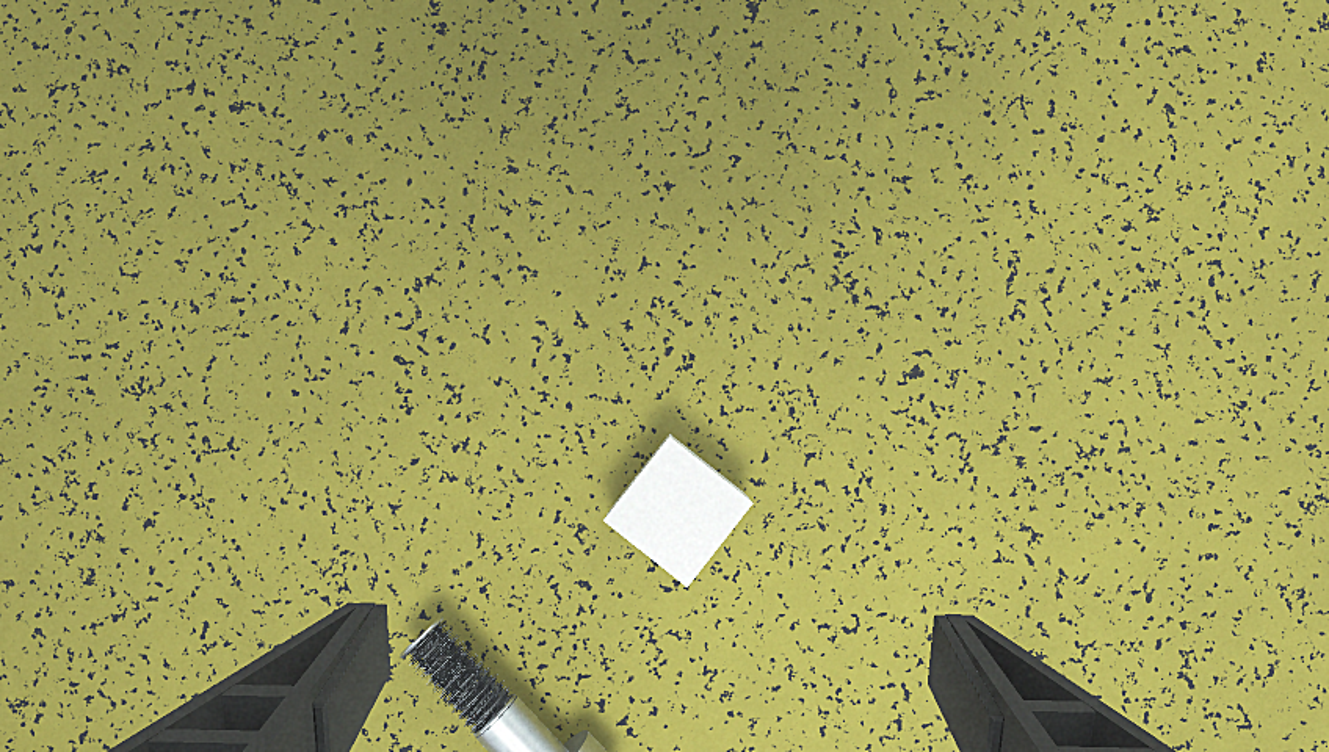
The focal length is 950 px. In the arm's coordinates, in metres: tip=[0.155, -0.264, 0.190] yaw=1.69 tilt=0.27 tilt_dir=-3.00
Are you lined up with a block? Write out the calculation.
Block: at (677, 509)
Spot straight below the gripper: (666, 497)
Gap right in the image ≈ 0.004 m
Gap up in the image ≈ -0.005 m
Image right, in the arm's axes = (cos(yaw), sin(yaw)) = (cos(1.69), sin(1.69)) = (-0.119, 0.993)
Image up, in the arm's axes = (-sin(yaw), cos(yaw)) = (-0.993, -0.119)
Move = gap right × image right + gap up × image up = 0.004 × (-0.119, 0.993) + (-0.005) × (-0.993, -0.119) = (0.004, 0.005) m
New position = tip + move = (0.155, -0.264) + (0.004, 0.005) = (0.159, -0.259) m
Length of the move = √(0.004² + 0.005²) = 0.006 m
Lined up (within 0.02 m)? 0.006 < 0.02, so yes
